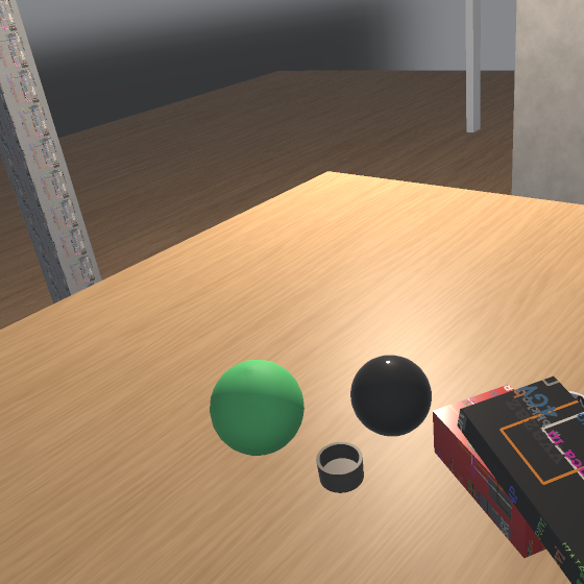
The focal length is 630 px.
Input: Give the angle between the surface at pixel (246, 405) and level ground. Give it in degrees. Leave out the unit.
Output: 50
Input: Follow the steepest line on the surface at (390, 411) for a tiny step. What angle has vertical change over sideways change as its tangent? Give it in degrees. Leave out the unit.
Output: 75
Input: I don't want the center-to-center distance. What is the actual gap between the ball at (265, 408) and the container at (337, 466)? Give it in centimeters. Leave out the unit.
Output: 2.2
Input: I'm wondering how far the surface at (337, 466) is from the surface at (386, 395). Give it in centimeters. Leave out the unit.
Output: 5.9
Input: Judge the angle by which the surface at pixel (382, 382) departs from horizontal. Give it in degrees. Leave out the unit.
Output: 35
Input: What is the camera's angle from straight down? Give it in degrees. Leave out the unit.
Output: 63
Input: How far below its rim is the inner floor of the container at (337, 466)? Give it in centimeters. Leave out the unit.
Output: 1.2
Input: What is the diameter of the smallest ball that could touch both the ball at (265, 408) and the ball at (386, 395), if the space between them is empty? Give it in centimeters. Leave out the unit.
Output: 3.3
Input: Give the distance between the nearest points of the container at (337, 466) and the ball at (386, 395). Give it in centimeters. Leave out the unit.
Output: 1.8
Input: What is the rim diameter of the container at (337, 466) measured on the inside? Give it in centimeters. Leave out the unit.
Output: 2.6
